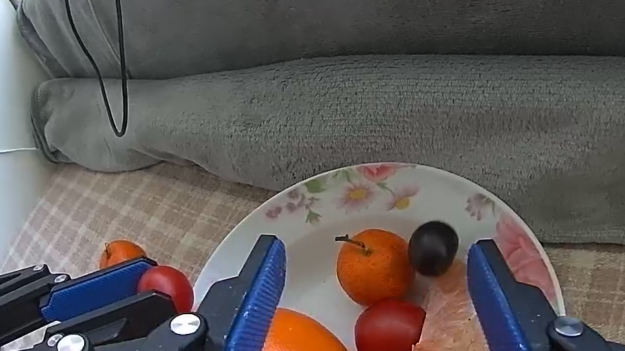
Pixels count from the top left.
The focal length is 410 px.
<question>If the camera image were flipped horizontally, on which side of the red cherry tomato at (x=166, y=288) would the dark plum appear, right or left?</question>
<answer>left</answer>
<question>Would the test x > width / 2 evaluate to true for the dark plum?</question>
<answer>yes</answer>
<question>Using only one horizontal arrow key, which one, left or right, walks a crosshair from the small mandarin at (x=374, y=266) onto the red cherry tomato at (x=166, y=288)?</question>
<answer>left</answer>
